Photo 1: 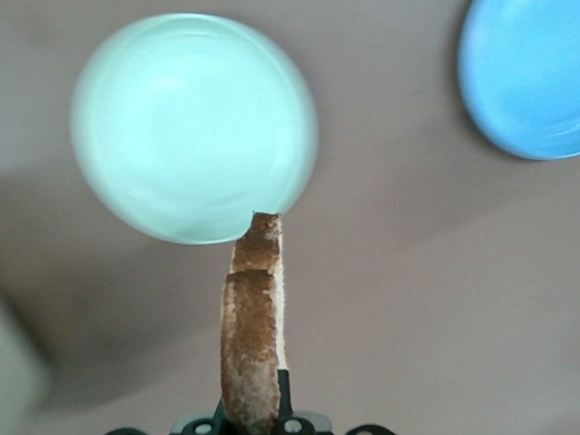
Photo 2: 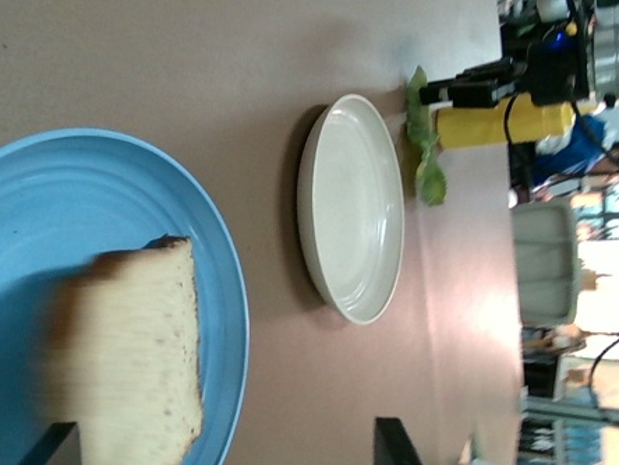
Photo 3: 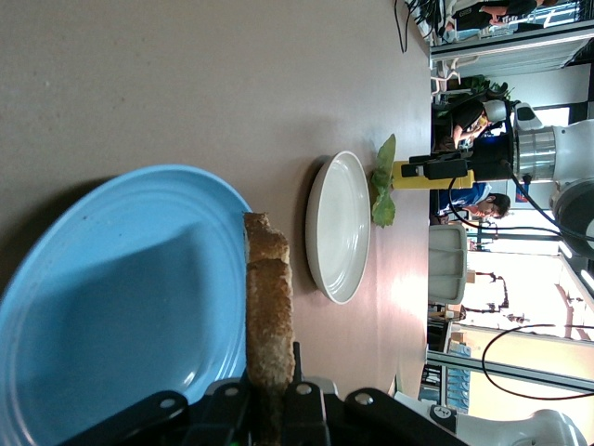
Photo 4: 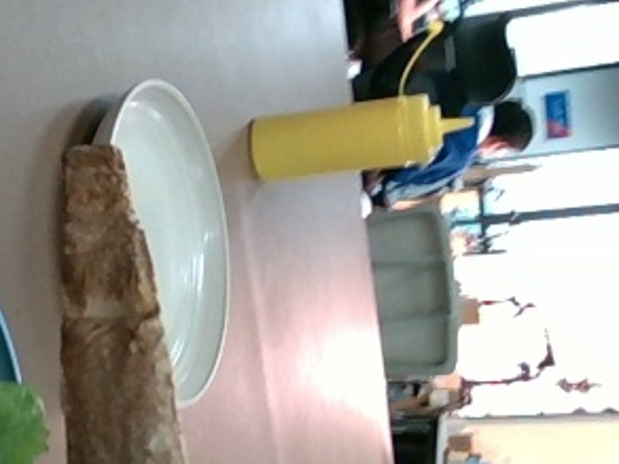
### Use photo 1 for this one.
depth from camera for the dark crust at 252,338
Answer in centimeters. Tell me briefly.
Its depth is about 12.5 cm.

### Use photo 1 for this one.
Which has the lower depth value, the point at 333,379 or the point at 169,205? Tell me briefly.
The point at 169,205 is closest.

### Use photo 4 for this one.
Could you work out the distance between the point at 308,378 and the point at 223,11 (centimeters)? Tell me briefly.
It's about 44.4 cm.

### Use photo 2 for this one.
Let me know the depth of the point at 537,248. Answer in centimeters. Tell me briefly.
Close to 242.2 cm.

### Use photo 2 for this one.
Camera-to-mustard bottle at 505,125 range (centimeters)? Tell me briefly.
About 72.9 cm from the camera.

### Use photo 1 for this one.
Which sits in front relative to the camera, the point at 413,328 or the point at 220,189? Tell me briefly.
It's the point at 220,189.

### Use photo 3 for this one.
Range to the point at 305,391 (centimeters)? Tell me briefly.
Roughly 11.6 cm from the viewpoint.

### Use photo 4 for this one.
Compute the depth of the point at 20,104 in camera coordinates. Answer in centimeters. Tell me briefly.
38.9 cm, roughly.

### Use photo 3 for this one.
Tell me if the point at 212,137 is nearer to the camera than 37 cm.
yes

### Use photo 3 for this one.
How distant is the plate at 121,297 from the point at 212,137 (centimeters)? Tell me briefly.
About 13.5 cm.

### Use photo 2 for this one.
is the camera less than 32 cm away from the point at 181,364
yes

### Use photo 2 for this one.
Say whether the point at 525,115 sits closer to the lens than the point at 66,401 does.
no

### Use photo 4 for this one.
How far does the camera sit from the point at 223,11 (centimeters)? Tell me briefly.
77.4 cm or so.

